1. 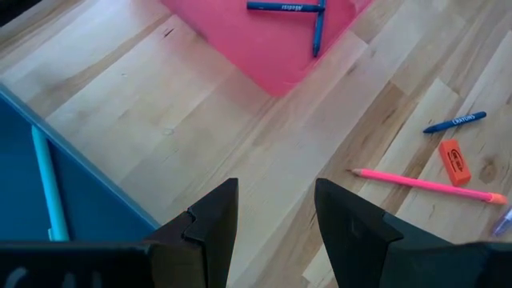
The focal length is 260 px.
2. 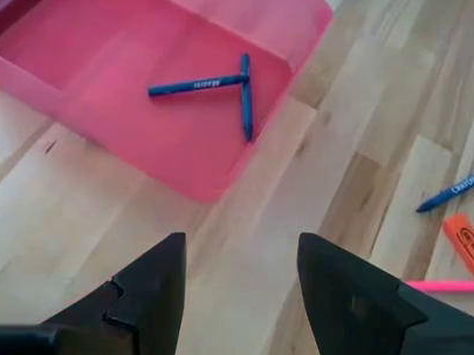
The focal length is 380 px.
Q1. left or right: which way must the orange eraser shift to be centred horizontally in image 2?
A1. left

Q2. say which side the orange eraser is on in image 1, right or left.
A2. right

